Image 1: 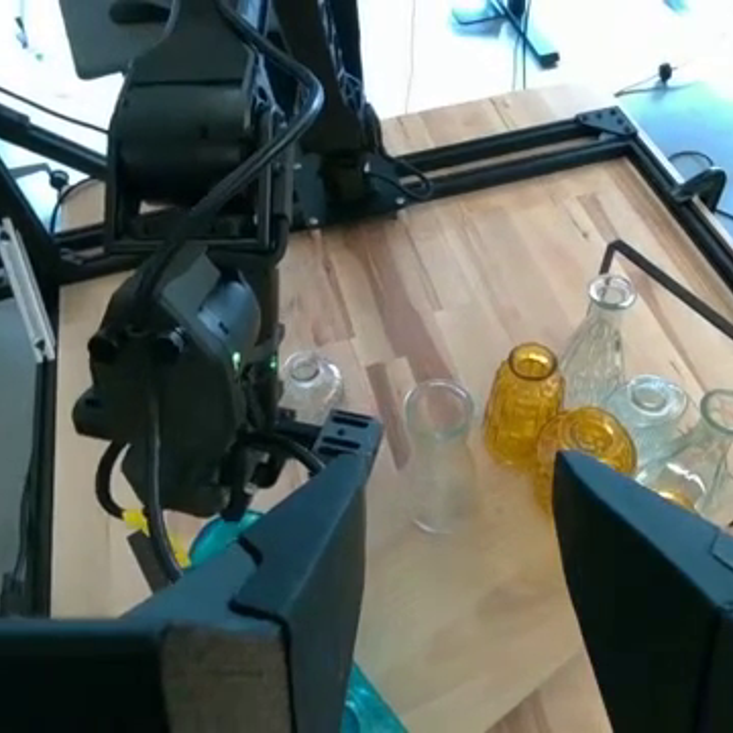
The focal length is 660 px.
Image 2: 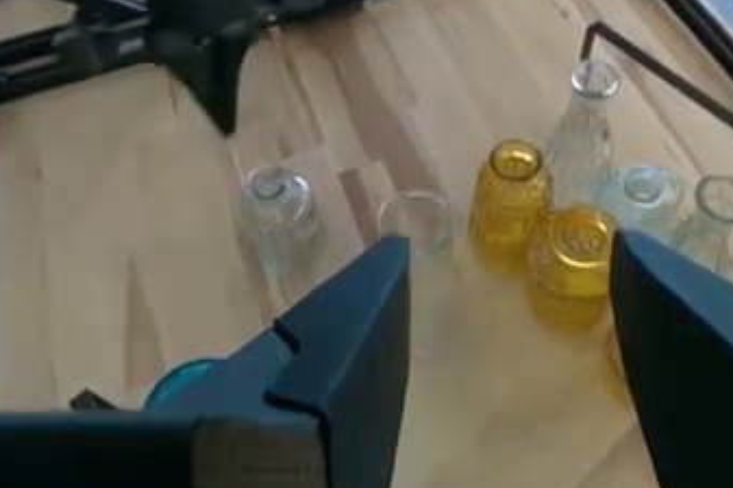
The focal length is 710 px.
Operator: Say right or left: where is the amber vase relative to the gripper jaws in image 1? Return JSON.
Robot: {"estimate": "right"}
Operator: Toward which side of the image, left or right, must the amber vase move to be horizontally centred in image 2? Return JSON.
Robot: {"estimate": "left"}
